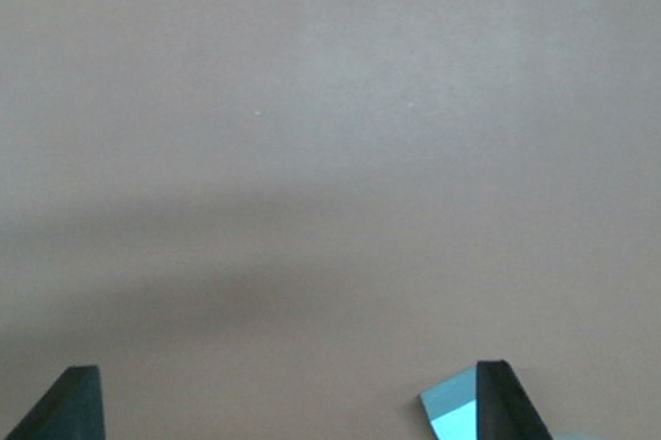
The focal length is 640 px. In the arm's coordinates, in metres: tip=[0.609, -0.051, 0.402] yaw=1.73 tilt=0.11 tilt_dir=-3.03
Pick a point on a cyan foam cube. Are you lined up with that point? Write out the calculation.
Cyan foam cube: pixel (448, 403)
Going straight down, the gripper lands at: (315, 203)
Gap right in the picture ≈ 0.110 m
Gap up in the picture ≈ -0.169 m
Picture right, in the arm's axes = (cos(yaw), sin(yaw)) = (cos(1.73), sin(1.73)) = (-0.159, 0.987)
Picture up, in the arm's axes = (-sin(yaw), cos(yaw)) = (-0.987, -0.159)
Move = gap right × picture right + gap up × picture up = 0.110 × (-0.159, 0.987) + (-0.169) × (-0.987, -0.159) = (0.149, 0.135) m
Goal = tip + move = (0.609, -0.051) + (0.149, 0.135) = (0.758, 0.084) m
Length of the move = √(0.149² + 0.135²) = 0.201 m
Lined up (within 0.02 m)? 0.201 ≥ 0.02, so no
